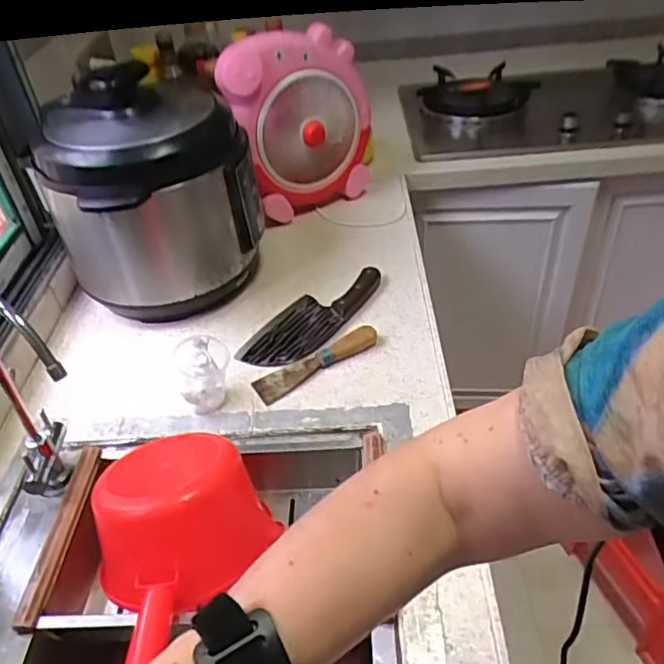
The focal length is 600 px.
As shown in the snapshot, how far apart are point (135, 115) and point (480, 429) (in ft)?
2.290

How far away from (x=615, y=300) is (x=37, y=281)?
1249 millimetres

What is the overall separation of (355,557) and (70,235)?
0.689 meters

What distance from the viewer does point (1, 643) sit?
0.551 m

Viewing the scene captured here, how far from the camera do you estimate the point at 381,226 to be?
1.098m

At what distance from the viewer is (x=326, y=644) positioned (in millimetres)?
274

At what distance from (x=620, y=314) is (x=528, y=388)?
1358 millimetres

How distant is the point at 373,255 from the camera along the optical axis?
39.54 inches

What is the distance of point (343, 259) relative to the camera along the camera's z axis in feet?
3.331

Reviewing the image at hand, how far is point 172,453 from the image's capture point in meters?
0.627

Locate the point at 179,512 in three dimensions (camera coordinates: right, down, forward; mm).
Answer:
(-139, 164, 549)

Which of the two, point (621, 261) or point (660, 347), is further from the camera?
point (621, 261)

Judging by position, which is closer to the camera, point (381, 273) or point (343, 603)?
point (343, 603)

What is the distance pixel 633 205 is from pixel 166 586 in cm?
122.7

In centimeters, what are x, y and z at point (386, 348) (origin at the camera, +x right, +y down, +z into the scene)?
(7.5, 2.2, 82.0)

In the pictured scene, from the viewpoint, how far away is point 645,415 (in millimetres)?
233

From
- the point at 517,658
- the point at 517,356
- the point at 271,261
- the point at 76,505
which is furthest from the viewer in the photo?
the point at 517,356

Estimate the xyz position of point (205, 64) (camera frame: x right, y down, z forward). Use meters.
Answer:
(-0.256, -0.540, 1.217)

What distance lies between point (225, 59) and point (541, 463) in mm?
861

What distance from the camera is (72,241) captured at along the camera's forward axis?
0.826 metres

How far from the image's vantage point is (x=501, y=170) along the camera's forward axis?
133.9 centimetres

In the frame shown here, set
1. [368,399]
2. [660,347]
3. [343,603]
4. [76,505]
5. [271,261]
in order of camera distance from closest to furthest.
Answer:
[660,347] < [343,603] < [76,505] < [368,399] < [271,261]

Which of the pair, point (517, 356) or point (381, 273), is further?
point (517, 356)
